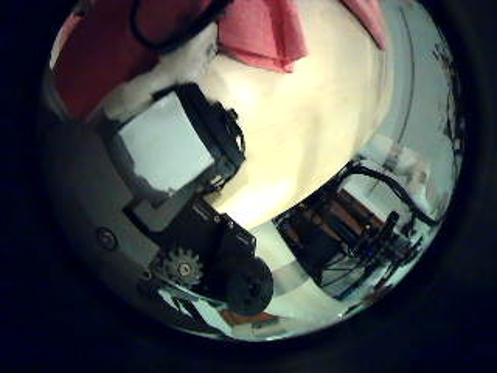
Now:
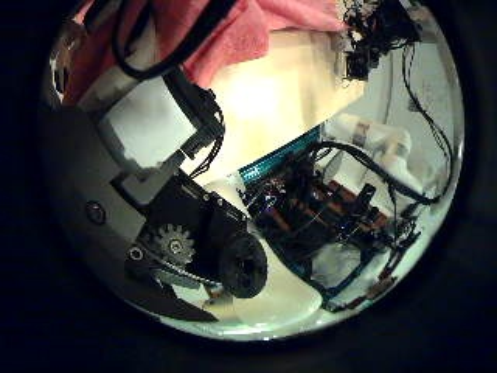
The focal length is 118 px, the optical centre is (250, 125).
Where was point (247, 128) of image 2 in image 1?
[310, 171]
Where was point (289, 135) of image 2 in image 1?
[339, 167]
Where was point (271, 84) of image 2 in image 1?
[344, 115]
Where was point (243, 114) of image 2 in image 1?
[312, 157]
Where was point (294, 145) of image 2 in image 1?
hidden
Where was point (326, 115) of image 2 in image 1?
[367, 139]
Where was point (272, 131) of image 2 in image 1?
[329, 167]
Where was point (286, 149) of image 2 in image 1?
hidden
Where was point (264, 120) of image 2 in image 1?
[327, 158]
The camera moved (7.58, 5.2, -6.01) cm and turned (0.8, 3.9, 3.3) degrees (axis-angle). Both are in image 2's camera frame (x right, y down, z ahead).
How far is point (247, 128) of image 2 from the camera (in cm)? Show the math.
Match in image 1: (310, 171)
Lens distortion: too large to triangulate
Depth by eye: about 19.9 cm
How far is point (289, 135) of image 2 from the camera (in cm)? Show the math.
Match in image 1: (339, 167)
Lens distortion: too large to triangulate
Depth by eye: about 25.6 cm
